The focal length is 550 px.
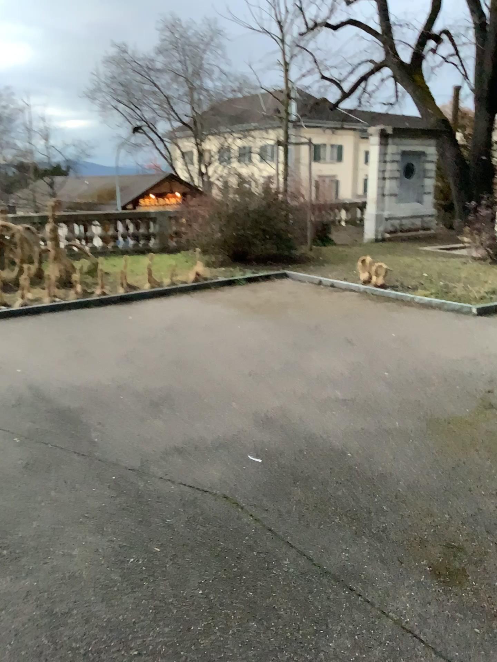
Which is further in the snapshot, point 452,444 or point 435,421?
point 435,421

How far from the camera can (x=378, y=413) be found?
358 cm

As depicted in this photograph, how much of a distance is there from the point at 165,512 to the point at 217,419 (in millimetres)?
1052

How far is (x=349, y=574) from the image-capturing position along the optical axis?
2135 mm

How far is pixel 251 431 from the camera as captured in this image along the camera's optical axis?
11.1 ft

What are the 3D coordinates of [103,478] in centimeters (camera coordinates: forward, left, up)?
(286, 75, -80)

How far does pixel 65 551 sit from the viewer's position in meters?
2.30

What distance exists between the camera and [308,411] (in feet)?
12.0

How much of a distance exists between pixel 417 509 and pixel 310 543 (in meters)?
0.57

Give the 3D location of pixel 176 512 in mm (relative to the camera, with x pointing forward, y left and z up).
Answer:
(2559, 332, -876)

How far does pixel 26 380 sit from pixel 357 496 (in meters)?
2.82

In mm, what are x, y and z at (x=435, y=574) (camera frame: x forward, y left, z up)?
(2133, -726, -971)

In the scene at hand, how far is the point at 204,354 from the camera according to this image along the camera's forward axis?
4840 millimetres

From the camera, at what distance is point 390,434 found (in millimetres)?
3295

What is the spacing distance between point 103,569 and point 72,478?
2.54ft

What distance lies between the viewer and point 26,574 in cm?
216

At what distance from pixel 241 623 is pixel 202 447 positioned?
134 centimetres

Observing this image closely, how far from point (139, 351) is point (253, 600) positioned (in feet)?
10.4

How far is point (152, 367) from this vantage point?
179 inches
